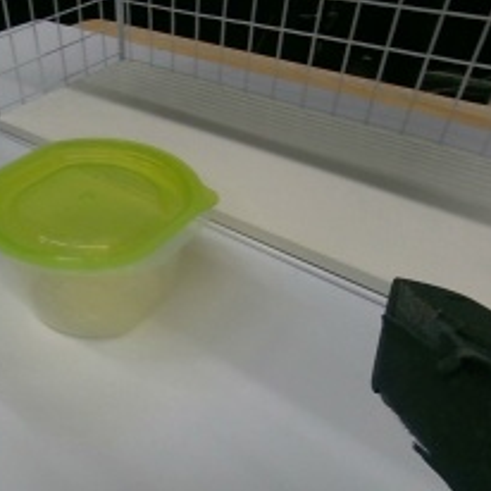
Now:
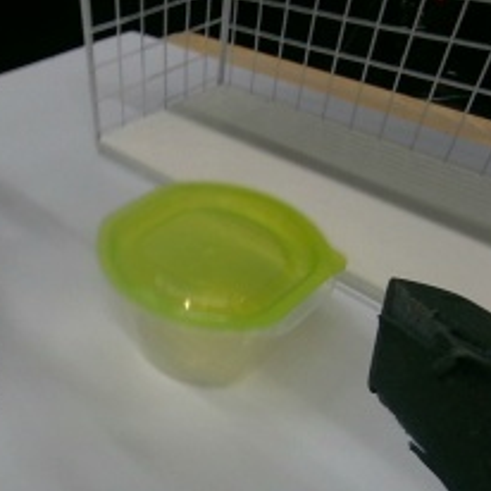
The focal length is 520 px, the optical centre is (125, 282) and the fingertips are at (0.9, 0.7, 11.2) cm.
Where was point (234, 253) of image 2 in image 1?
[113, 203]
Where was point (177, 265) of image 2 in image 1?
[57, 220]
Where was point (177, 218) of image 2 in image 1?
[54, 175]
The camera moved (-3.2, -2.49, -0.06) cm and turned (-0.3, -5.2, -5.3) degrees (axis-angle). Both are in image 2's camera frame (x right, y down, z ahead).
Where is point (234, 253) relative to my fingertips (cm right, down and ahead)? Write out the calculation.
In image 1: (113, 203)
Lens distortion: small
With the camera's turn undone = (113, 203) rotated by (0.3, 5.2, 5.3) degrees = (168, 201)
Shift in x = 168 - 234 = -66 px
Pixels from centre = 168 - 125 = 43 px
Depth = (focal length × move right - pixels from centre × move ahead) / shift = (520 × (-3.2) - 43 × (-0.06)) / (-66) = (-1664 - (-2.58)) / (-66) = -1661.42 / (-66) = 25.2 cm
Right of the camera = (x - centre x) × depth / focal length = (234 - 125) × 25.2 / 520 = 5.3 cm
Down from the camera = (y - centre y) × depth / focal length = (253 - 282) × 25.2 / 520 = -1.4 cm
From the fingertips = (right, down, depth) - fingertips = (5.3, -1.4, 25.2) - (0.9, 0.7, 11.2) = (4.4, -2.1, 14.0) cm
If I closed now, would that point be between the fingertips? no
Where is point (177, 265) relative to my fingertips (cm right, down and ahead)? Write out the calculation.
In image 1: (57, 220)
Lens distortion: small
With the camera's turn undone = (57, 220) rotated by (0.3, 5.2, 5.3) degrees = (111, 214)
Shift in x = 111 - 177 = -66 px
Pixels from centre = 111 - 125 = -14 px
Depth = (focal length × move right - pixels from centre × move ahead) / shift = (520 × (-3.2) - (-14) × (-0.06)) / (-66) = (-1664 - 0.84) / (-66) = -1664.84 / (-66) = 25.2 cm
Right of the camera = (x - centre x) × depth / focal length = (177 - 125) × 25.2 / 520 = 2.5 cm
Down from the camera = (y - centre y) × depth / focal length = (265 - 282) × 25.2 / 520 = -0.8 cm
From the fingertips = (right, down, depth) - fingertips = (2.5, -0.8, 25.2) - (0.9, 0.7, 11.2) = (1.6, -1.5, 14.0) cm
If I closed now, would that point be between the fingertips? no
